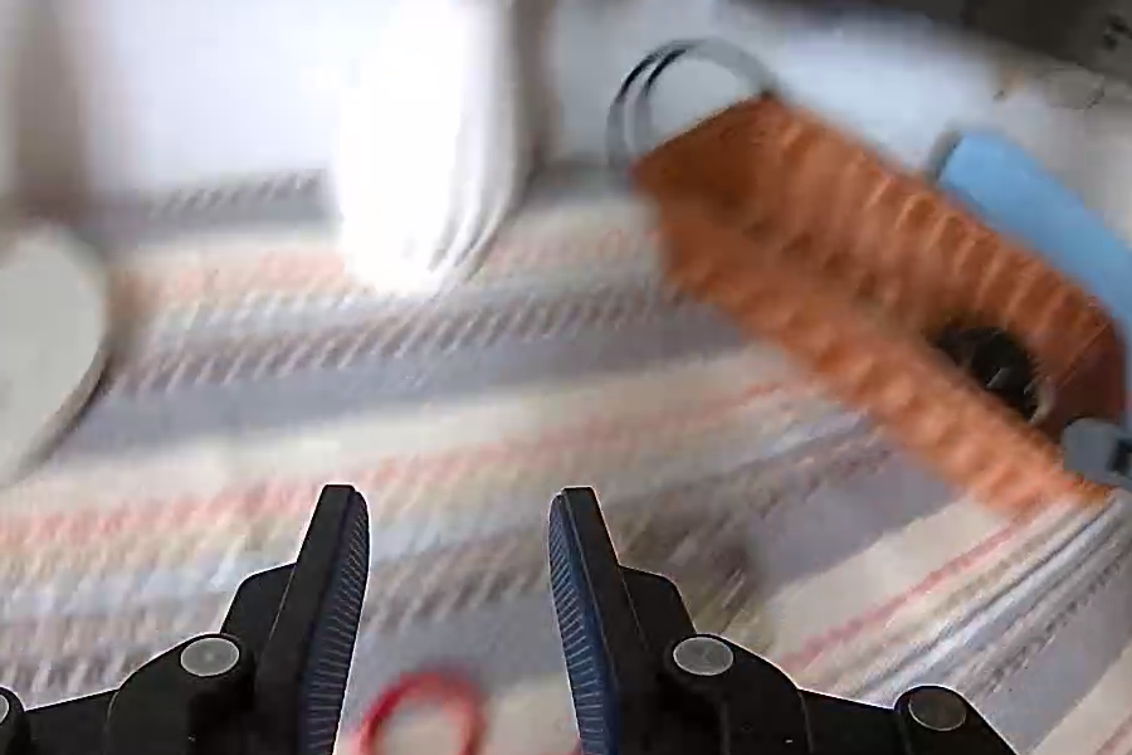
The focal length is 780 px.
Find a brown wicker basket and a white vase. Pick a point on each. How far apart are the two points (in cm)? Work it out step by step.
Brown wicker basket: pixel (826, 247), depth ≈ 46.0 cm
White vase: pixel (428, 174), depth ≈ 33.0 cm
Offset across the image ≈ 24.9 cm
Depth offset = 46.0 − 33.0 = 13.0 cm
Straight-line distance = √(offset across the image² + depth offset²) = √(24.9² + 13.0²) = 28.1 cm
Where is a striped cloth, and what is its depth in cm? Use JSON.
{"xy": [260, 378], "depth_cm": 32.4}
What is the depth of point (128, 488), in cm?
27.1
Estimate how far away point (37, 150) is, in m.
0.365
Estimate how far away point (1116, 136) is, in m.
0.790
